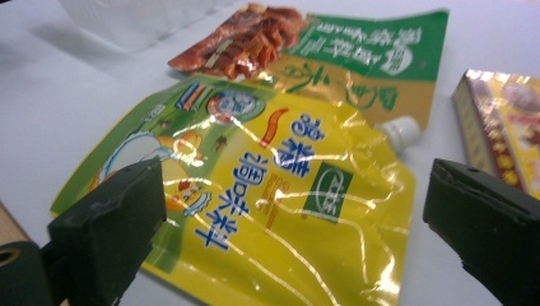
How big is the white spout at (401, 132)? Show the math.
Real size ≈ 2.0 cm
Opposite edges: (392, 119), (411, 145)
Apparent size = √((411 − 392)² + (145 − 119)²) = 32 px
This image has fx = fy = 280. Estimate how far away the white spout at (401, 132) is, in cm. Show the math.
Distance from the camera = focal length × real size / apparent size = 280 × 2.0 / 32 = 17.5 cm
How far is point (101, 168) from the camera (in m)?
0.175
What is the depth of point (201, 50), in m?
0.279
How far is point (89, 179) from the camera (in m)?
0.173
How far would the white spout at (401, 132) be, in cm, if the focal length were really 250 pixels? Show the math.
Distance from the camera = focal length × real size / apparent size = 250 × 2.0 / 32 = 15.6 cm
